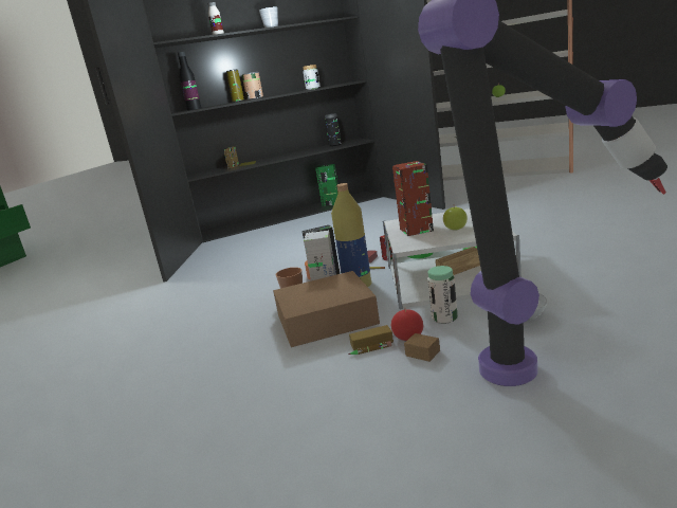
Operator: Along the optical axis, what's the offset from the jar @ (442, 294) to the block @ (460, 260)? Round it. Reply in plain English.
Robot: Compared with the jar @ (442, 294), the block @ (460, 260) is farther from the lens by 0.3 m.
Operator: Between the block @ (460, 260) and the bottle @ (350, 235), what's the distance? Round it. Reply in plain English.
Robot: The direct distance between the block @ (460, 260) and the bottle @ (350, 235) works out to 0.3 m.
Operator: Which is nearer to the camera, would you say: the bottle @ (350, 235) or the spot at pixel (616, 158)? Reply in plain English.
Robot: In this photo, of the bottle @ (350, 235) and the spot at pixel (616, 158), the one closer to the camera is the spot at pixel (616, 158).
Operator: From where this photo was taken, how far away is the box @ (413, 198)? Round it. Reply in plain English.
Robot: The box @ (413, 198) appears at a camera distance of 1.4 m.
Operator: At what distance from the camera does the spot at pixel (86, 246) appear? Round it. Reply in plain English.
Robot: The range from the camera to the spot at pixel (86, 246) is 2.6 m.
Operator: Is the camera closer to the spot at pixel (245, 475) than to the spot at pixel (321, 322)? (Y/N)
Robot: Y
